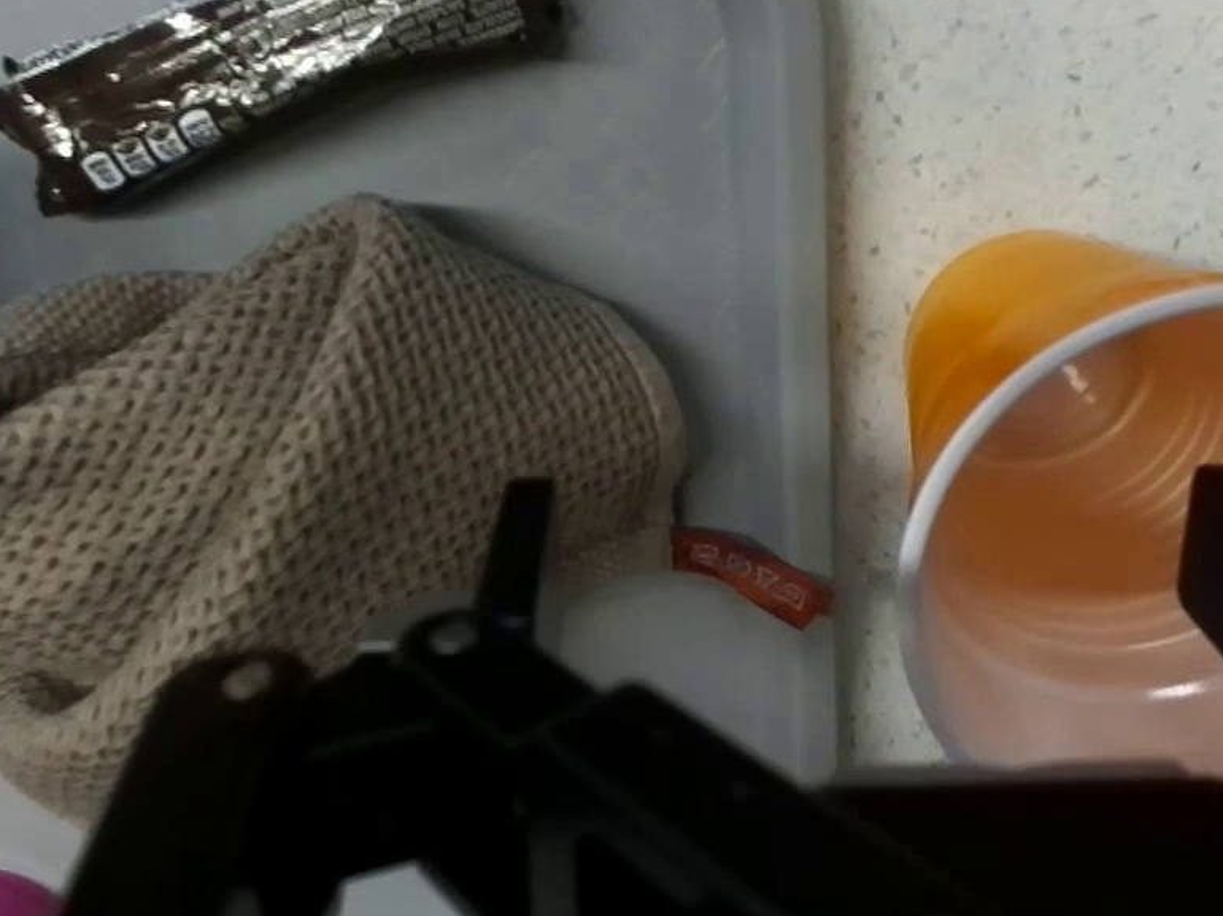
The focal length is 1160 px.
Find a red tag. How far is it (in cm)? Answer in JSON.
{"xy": [750, 575], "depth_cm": 28.2}
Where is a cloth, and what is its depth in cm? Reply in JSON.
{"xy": [312, 448], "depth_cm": 20.8}
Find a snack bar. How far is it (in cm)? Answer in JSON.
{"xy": [272, 43], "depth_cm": 23.1}
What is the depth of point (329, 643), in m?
0.22
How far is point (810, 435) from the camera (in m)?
0.27
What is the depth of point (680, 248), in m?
0.27
